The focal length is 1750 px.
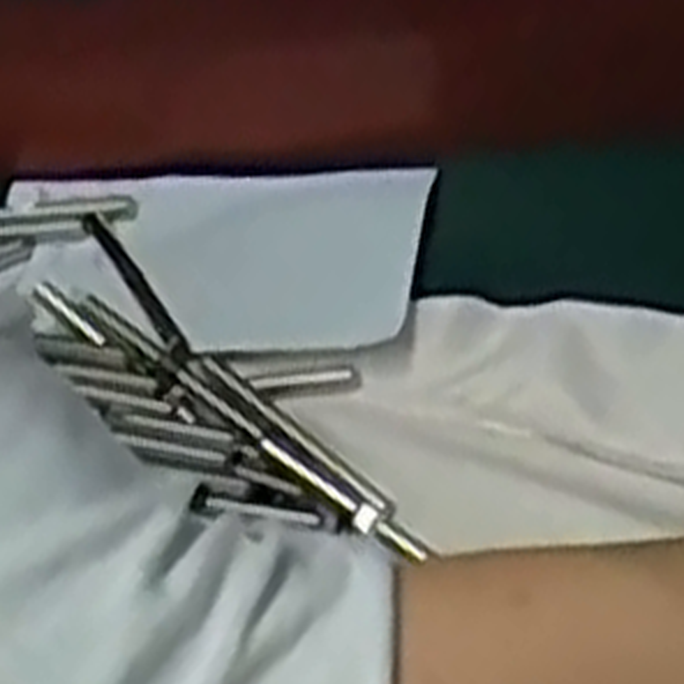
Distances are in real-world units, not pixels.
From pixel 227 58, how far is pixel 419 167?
53mm

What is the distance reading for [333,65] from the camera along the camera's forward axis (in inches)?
15.78

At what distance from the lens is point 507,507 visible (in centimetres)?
34.2

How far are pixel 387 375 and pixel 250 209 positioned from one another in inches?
2.46

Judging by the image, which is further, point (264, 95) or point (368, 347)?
point (264, 95)

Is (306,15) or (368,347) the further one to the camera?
(306,15)

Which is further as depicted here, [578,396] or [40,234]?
[40,234]

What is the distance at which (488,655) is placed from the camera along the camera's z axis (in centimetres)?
23.3

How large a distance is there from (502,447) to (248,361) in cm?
6.0

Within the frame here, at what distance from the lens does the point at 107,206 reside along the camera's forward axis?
1.353 feet

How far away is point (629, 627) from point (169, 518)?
6.4cm

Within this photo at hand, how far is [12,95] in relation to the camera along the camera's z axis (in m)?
0.43

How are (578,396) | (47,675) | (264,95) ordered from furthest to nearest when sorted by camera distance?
1. (264,95)
2. (578,396)
3. (47,675)

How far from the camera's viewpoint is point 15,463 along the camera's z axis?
222 millimetres

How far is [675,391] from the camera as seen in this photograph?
0.35m

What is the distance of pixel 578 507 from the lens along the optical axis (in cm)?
33.8

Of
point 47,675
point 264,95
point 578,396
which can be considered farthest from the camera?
point 264,95

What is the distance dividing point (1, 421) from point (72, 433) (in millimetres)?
10

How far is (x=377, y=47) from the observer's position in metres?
0.40

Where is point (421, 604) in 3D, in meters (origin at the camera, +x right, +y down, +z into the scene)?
(0.011, 0.036, 0.235)

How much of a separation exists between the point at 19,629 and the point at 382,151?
0.697 ft

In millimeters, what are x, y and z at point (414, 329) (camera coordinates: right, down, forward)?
(16, -3, 373)

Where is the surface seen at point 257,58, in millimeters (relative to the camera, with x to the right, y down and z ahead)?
(-19, -65, 409)
